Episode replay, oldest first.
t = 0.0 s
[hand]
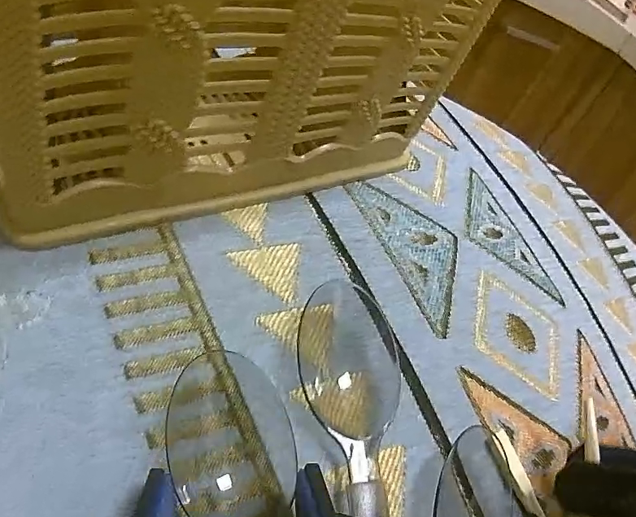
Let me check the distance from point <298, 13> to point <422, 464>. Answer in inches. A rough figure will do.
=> 6
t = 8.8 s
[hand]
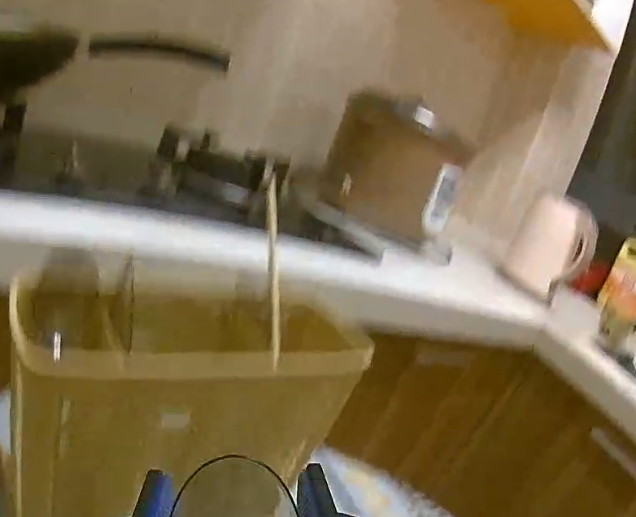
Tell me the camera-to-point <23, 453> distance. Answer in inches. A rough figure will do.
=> 7
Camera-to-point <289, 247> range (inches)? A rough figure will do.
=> 22
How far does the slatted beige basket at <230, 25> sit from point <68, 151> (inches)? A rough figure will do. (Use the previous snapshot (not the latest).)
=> 2
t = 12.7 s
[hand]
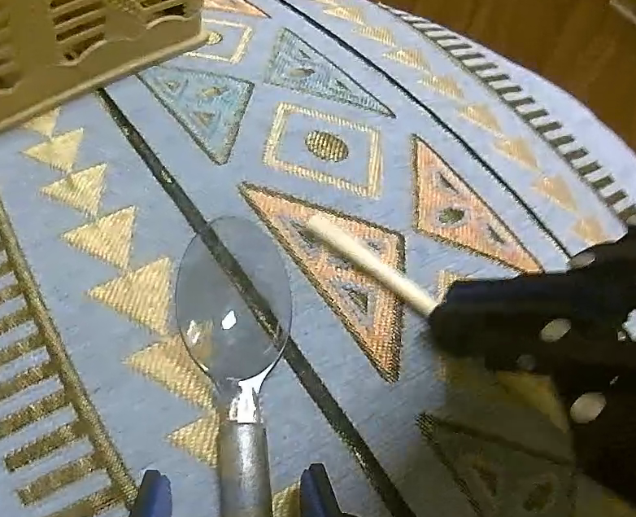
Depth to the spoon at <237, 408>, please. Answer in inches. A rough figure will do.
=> 5
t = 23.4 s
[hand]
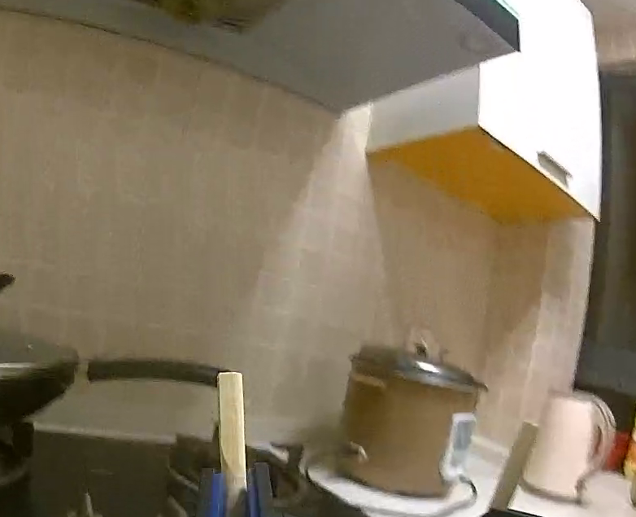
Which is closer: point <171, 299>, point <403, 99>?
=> point <171, 299>
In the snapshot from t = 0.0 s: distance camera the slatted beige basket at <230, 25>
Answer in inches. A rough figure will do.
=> 5
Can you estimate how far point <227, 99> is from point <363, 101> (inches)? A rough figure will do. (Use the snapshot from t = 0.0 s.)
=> 2
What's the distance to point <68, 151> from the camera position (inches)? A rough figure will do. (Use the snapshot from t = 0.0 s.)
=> 5
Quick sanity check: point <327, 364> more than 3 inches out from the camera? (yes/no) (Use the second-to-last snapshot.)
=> yes
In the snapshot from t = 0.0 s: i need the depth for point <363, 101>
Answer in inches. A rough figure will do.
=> 7
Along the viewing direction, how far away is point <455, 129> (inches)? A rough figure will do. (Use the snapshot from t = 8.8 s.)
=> 54
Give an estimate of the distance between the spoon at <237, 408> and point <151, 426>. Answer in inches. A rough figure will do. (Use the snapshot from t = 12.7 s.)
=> 1
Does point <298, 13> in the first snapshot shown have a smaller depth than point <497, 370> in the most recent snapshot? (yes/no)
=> yes
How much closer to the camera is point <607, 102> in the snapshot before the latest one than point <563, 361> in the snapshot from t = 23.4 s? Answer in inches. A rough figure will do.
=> 26
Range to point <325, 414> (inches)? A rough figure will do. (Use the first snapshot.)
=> 6
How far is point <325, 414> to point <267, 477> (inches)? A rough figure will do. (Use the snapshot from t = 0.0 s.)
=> 1
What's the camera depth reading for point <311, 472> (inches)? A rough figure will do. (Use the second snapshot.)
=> 4
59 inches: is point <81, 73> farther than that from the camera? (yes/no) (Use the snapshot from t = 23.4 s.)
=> no
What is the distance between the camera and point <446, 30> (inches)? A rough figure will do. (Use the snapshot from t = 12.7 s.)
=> 12
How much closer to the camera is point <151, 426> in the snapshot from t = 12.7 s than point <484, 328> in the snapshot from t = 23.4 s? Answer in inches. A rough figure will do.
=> 51
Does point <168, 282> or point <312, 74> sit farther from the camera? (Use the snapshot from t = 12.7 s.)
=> point <312, 74>
